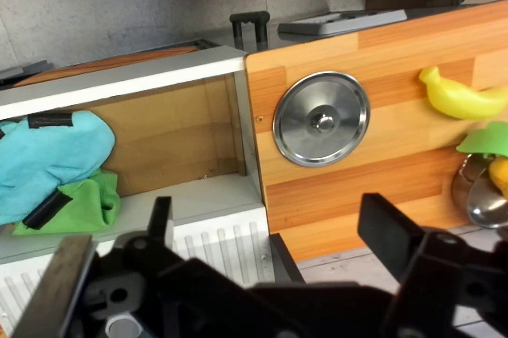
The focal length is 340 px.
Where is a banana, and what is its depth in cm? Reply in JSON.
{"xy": [466, 103], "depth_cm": 34.6}
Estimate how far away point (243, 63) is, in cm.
32.8
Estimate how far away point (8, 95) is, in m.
0.389
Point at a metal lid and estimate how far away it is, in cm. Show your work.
Position in the image: (322, 111)
Edge pixels: (275, 141), (366, 96)
Size in pixels = sqrt((366 - 275)^2 + (141 - 96)^2) = 102 px
Physical size ≈ 9.9 cm
Depth = focal length * physical size / size in pixels = 340 * 9.9 / 102 = 33.0 cm
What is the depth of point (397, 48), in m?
0.326
